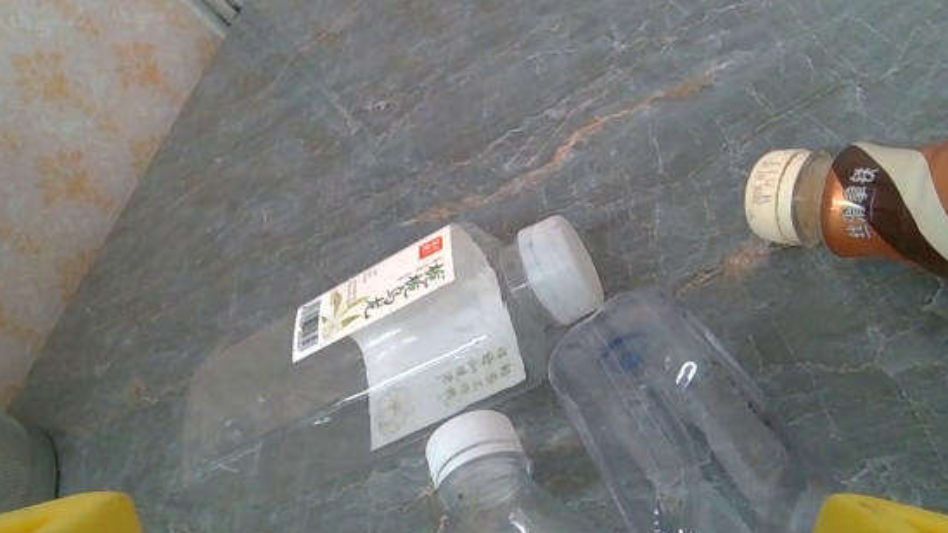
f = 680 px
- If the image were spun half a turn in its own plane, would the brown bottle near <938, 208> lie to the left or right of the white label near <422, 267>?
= left
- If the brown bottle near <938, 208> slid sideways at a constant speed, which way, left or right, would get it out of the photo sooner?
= right
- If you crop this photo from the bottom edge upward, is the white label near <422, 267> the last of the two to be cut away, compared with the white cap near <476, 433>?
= yes
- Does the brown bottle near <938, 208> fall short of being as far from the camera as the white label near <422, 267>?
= yes
